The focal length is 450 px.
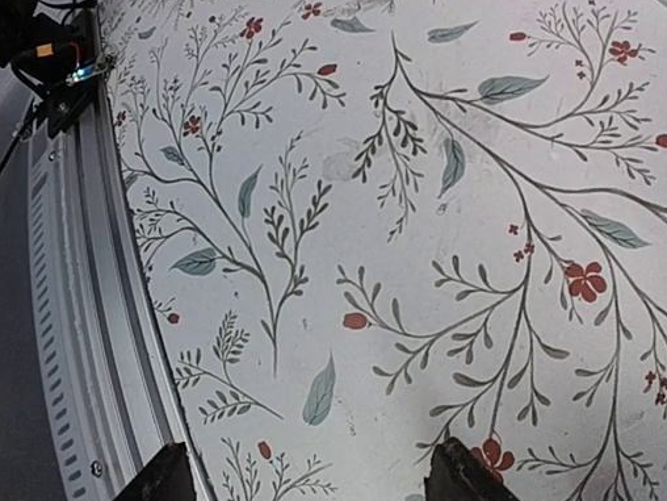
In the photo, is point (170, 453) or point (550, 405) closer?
point (170, 453)

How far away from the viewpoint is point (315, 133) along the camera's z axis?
217mm

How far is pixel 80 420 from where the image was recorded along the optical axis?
0.238m

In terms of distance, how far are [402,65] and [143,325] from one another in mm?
196

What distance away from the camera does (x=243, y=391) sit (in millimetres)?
195

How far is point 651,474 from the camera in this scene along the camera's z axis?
0.114 metres

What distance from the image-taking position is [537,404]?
140 millimetres

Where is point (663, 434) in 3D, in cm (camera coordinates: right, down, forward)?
(11.3, 6.3, 11.6)

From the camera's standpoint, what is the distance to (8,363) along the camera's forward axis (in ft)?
0.985

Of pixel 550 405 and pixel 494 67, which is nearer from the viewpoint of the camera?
pixel 550 405

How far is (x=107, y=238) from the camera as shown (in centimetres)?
27.4

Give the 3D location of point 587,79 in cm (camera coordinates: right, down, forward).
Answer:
(10.9, -7.1, 16.1)

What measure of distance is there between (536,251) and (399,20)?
14.0cm

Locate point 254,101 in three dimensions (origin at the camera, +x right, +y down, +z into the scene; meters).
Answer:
(-0.045, -0.085, 0.244)

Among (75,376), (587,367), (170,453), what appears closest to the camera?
(170,453)

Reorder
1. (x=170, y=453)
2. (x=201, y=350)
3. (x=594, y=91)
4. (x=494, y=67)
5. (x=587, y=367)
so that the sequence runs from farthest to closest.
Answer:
(x=201, y=350) → (x=494, y=67) → (x=594, y=91) → (x=587, y=367) → (x=170, y=453)

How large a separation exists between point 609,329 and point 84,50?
47.3 cm

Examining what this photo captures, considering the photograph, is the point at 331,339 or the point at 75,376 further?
the point at 75,376

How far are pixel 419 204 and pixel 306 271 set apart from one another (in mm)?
57

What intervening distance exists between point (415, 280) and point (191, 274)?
0.121 meters

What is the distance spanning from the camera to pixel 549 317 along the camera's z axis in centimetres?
14.7

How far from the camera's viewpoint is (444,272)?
169 millimetres

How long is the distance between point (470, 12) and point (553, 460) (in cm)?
20.1
